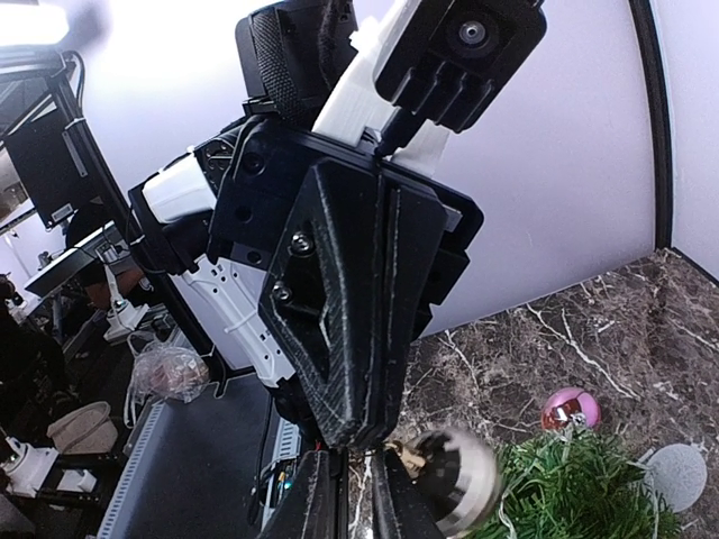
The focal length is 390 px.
- which farther point column 410, row 34 or point column 608, row 307: Point column 608, row 307
- viewer distance to point column 388, row 194: 117 millimeters
- point column 547, row 293 vs point column 553, row 200 depth delta: 93 millimeters
- measured depth of point column 522, row 197: 616 millimeters
- spatial distance point column 553, row 200 to point column 608, row 307: 215 millimeters
- 3D dist point column 167, row 199 to point column 388, row 194: 325 millimeters
- camera-to-point column 167, row 199 distance: 368 millimeters
